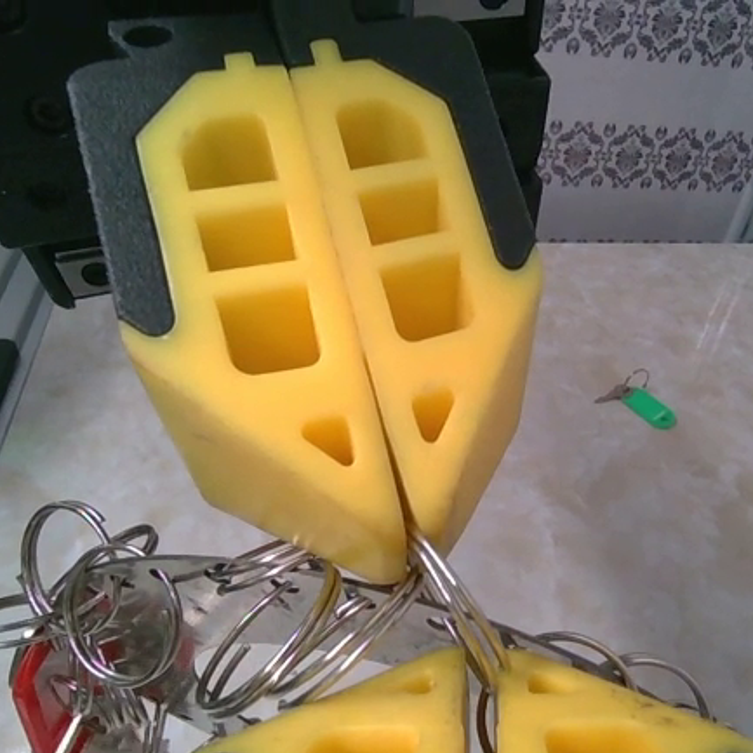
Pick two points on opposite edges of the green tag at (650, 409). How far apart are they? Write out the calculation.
Physical size ≈ 4.3 cm
Edges: (628, 393), (671, 425)
Size in pixels = √((671 - 628)² + (425 - 393)²) = 54 px
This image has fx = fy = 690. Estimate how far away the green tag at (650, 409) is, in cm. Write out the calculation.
Depth = focal length × physical size / size in pixels = 690 × 4.3 / 54 = 54.9 cm
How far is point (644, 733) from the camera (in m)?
0.070
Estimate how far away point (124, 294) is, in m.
0.076
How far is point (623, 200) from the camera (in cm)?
77.8
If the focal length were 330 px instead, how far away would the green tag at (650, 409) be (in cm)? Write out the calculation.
Depth = focal length × physical size / size in pixels = 330 × 4.3 / 54 = 26.3 cm
